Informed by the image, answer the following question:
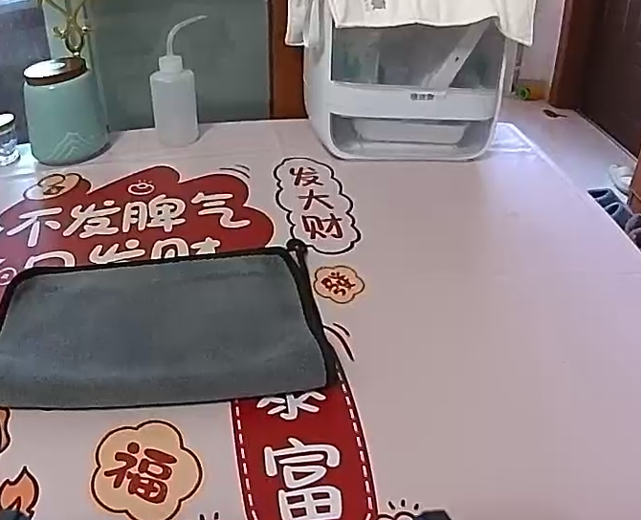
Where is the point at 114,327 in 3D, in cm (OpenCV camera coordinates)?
(-18.3, 5.8, 49.6)

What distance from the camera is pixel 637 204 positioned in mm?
2269

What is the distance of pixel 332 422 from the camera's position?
0.440m

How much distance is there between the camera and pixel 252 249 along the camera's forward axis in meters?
0.620

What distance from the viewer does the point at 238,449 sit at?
41.2 cm

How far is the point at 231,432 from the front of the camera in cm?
42.4

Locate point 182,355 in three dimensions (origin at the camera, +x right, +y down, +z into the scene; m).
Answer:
(-0.113, 0.078, 0.467)

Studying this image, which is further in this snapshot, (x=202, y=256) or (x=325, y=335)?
(x=202, y=256)

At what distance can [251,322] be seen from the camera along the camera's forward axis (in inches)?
20.13

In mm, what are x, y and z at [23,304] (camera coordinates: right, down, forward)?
(-283, 36, 510)

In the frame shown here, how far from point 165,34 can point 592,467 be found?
801 mm

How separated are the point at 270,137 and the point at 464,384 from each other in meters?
0.505

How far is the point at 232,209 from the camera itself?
681 mm

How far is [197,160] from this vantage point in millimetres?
784

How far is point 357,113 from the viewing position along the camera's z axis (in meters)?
0.743

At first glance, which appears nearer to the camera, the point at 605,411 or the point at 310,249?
the point at 605,411

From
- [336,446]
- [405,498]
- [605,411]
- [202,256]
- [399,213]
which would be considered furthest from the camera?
[399,213]

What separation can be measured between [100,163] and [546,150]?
8.285ft

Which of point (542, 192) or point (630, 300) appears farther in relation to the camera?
point (542, 192)

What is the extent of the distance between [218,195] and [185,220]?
65 millimetres

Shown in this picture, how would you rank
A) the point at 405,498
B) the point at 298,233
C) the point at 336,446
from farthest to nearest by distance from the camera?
the point at 298,233 → the point at 336,446 → the point at 405,498

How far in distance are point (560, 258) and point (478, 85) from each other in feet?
0.862

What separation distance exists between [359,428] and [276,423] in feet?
0.212
